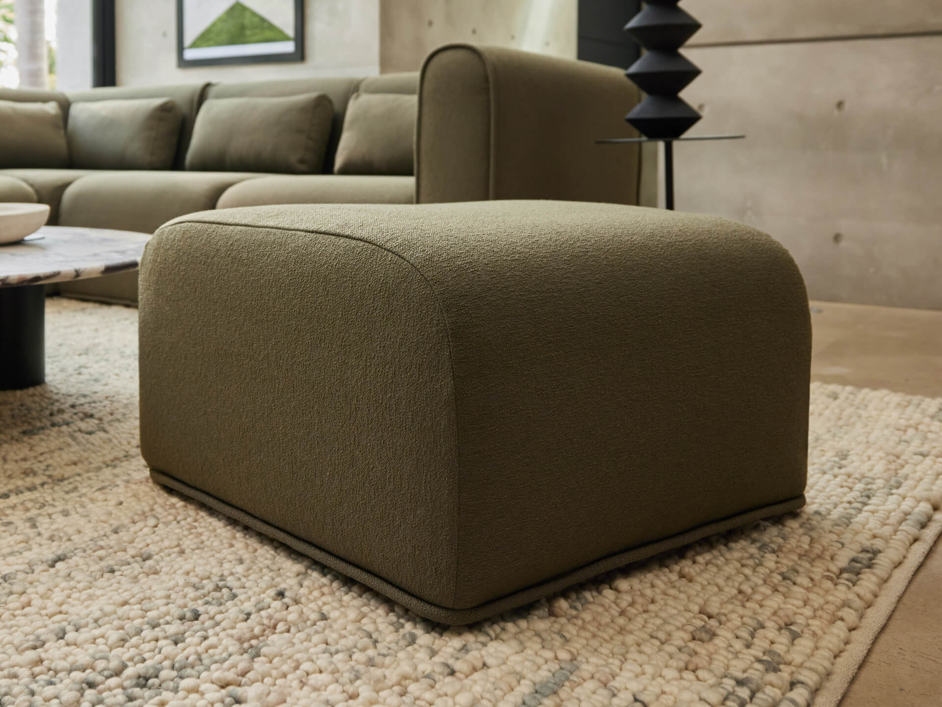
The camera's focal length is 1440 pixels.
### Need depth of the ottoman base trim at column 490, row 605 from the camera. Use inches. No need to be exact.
It's about 84in away.

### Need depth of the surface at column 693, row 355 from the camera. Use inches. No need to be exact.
It's about 90in away.

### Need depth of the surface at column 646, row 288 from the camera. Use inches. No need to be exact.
It's about 87in away.

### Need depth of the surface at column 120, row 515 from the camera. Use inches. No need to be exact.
It's about 98in away.

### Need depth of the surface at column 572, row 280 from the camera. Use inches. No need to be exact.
It's about 84in away.

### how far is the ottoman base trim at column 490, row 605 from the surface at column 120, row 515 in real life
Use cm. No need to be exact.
Approximately 74cm.

